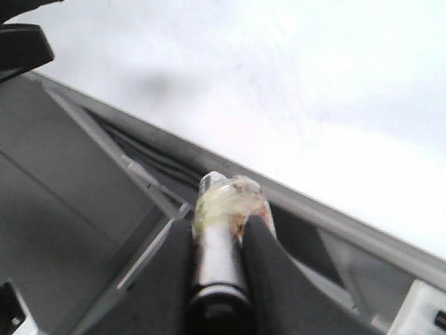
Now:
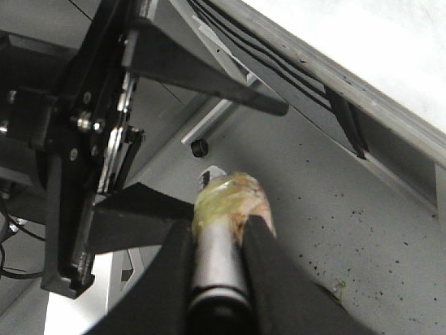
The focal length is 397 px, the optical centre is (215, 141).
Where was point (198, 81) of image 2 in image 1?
moved
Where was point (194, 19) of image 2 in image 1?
[124, 159]
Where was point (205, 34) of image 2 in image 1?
[136, 171]
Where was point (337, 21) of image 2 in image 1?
[209, 124]
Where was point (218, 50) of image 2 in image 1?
[149, 185]
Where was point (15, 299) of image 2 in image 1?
out of view
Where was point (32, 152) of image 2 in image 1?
moved
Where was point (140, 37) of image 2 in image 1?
moved
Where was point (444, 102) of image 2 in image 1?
[285, 165]
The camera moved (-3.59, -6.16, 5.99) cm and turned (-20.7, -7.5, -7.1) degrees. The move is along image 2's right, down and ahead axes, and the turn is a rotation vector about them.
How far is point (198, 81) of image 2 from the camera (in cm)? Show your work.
In image 1: it moved, so can't triangulate
Depth ≈ 17.7 cm
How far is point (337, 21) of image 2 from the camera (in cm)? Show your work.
In image 1: (209, 124)
Lens distortion: small
Without the rotation = (209, 124) rotated by (20.7, 7.5, 7.1) degrees = (275, -27)
Shift in x = 275 - 337 = -62 px
Pixels from centre = 275 - 215 = 60 px
Depth = (focal length * move right - pixels from centre * move ahead) / shift = (397 * (-3.59) - 60 * 5.99) / (-62) = (-1425.23 - 359.4) / (-62) = -1784.63 / (-62) = 28.8 cm
